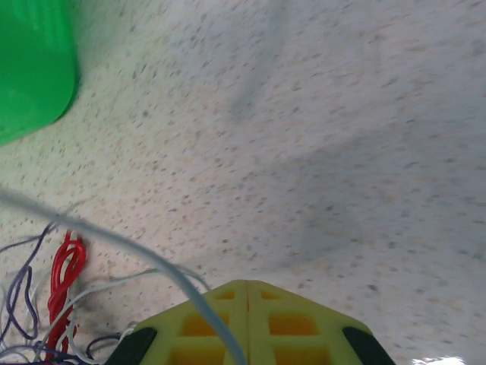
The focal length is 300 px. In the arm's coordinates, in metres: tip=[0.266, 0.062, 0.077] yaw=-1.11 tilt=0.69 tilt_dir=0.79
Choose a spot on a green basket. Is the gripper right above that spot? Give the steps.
Green basket: at (38, 53)
Spot straight below the gripper: (281, 274)
Error right in the image ≈ -0.135 m
Error up in the image ≈ 0.128 m
Image right, in the arm's axes = (cos(yaw), sin(yaw)) = (cos(-1.11), sin(-1.11)) = (0.445, -0.896)
Image up, in the arm's axes = (-sin(yaw), cos(yaw)) = (0.896, 0.445)
Move = error right × image right + error up × image up = -0.135 × (0.445, -0.896) + 0.128 × (0.896, 0.445) = (0.055, 0.178) m
Target = tip + move = (0.266, 0.062) + (0.055, 0.178) = (0.321, 0.240) m
Length of the move = √(0.055² + 0.178²) = 0.186 m
Lined up (within 0.02 m)? 0.186 ≥ 0.02, so no
